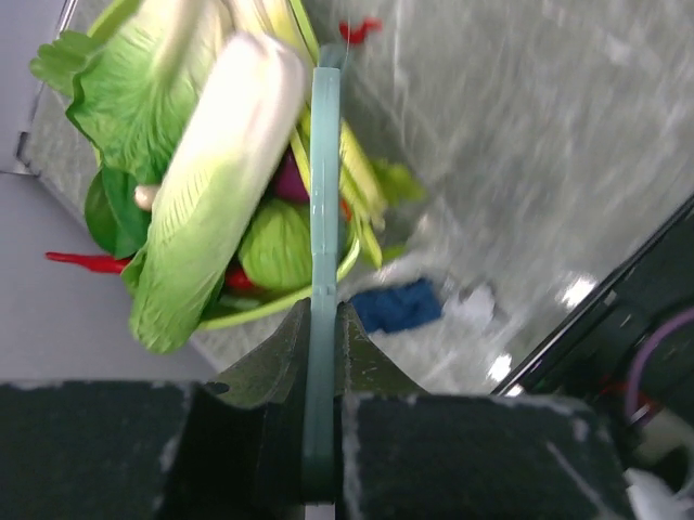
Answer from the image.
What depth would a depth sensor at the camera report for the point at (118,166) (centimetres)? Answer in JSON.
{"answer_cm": 36.9}

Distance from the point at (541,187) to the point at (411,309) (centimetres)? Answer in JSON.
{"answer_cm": 16.0}

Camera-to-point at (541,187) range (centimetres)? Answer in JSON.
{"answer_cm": 37.4}

